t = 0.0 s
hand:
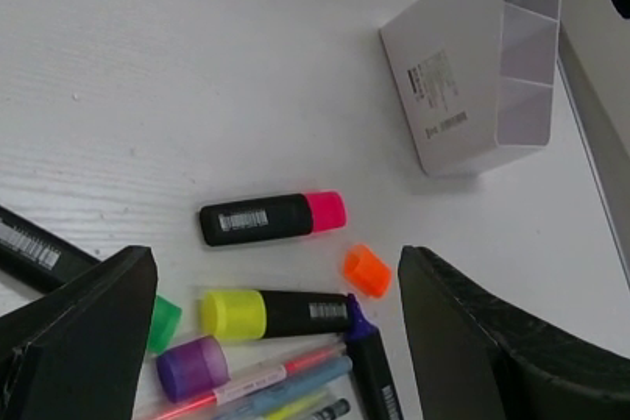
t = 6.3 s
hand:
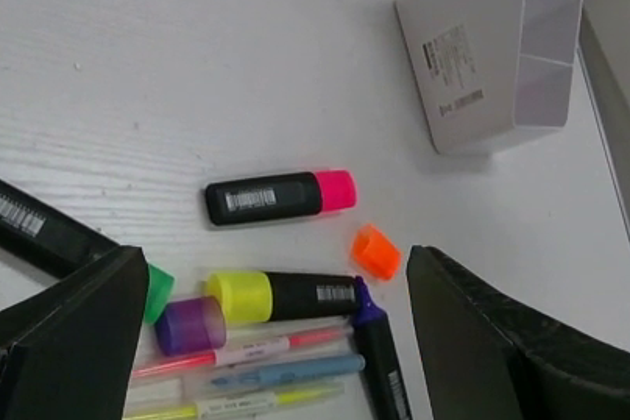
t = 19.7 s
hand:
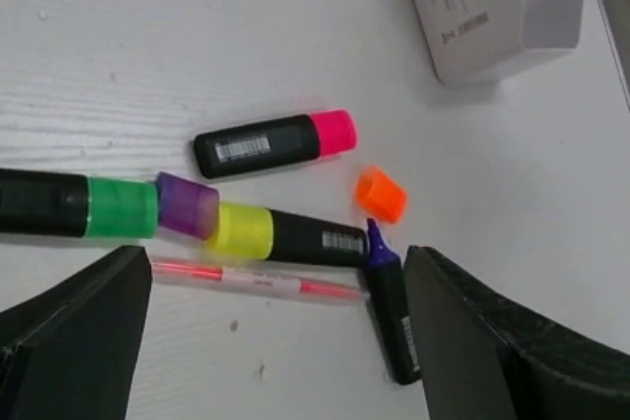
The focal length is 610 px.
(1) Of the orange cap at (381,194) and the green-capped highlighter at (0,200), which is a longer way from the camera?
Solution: the orange cap
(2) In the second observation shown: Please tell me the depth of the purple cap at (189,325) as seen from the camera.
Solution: 29.3cm
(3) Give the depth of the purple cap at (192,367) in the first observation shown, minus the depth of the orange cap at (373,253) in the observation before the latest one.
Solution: -9.5cm
